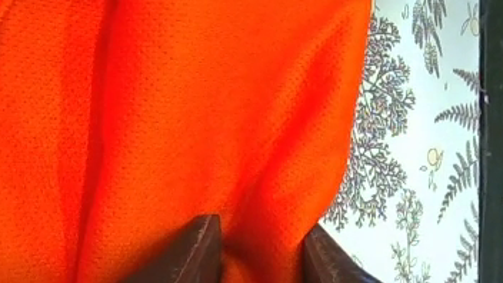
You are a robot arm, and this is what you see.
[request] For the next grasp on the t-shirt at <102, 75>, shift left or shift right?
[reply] left
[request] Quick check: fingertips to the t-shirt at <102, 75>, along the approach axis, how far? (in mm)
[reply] Around 19 mm forward.
